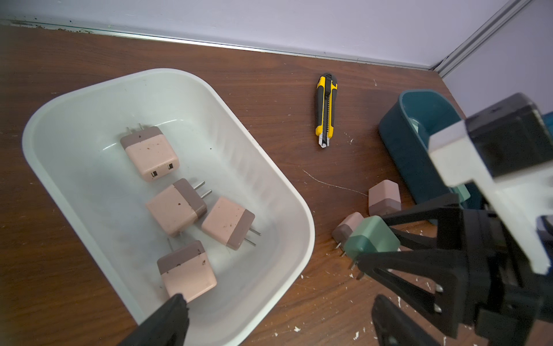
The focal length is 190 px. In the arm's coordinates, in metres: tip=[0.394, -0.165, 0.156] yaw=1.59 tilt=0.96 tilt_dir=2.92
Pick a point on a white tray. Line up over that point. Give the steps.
White tray: pixel (161, 70)
Going straight down, the gripper lands at: (237, 294)
Error right in the picture ≈ -0.109 m
Error up in the picture ≈ 0.201 m
Picture right, in the arm's axes = (cos(yaw), sin(yaw)) = (cos(1.59), sin(1.59)) = (-0.019, 1.000)
Picture up, in the arm's axes = (-sin(yaw), cos(yaw)) = (-1.000, -0.019)
Move = error right · picture right + error up · picture up = -0.109 · (-0.019, 1.000) + 0.201 · (-1.000, -0.019) = (-0.199, -0.113) m
New position = tip + move = (0.394, -0.165) + (-0.199, -0.113) = (0.195, -0.278) m
Distance to move = √((-0.199)² + (-0.113)²) = 0.229 m
Lined up to begin with (within 0.02 m)? 0.229 ≥ 0.02, so no
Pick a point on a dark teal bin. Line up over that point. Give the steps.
Dark teal bin: pixel (398, 144)
Going straight down, the gripper lands at: (237, 294)
Error right in the picture ≈ 0.263 m
Error up in the picture ≈ 0.221 m
Picture right, in the arm's axes = (cos(yaw), sin(yaw)) = (cos(1.59), sin(1.59)) = (-0.019, 1.000)
Picture up, in the arm's axes = (-sin(yaw), cos(yaw)) = (-1.000, -0.019)
Move = error right · picture right + error up · picture up = 0.263 · (-0.019, 1.000) + 0.221 · (-1.000, -0.019) = (-0.226, 0.259) m
New position = tip + move = (0.394, -0.165) + (-0.226, 0.259) = (0.168, 0.094) m
Distance to move = √((-0.226)² + 0.259²) = 0.344 m
Lined up to begin with (within 0.02 m)? 0.344 ≥ 0.02, so no
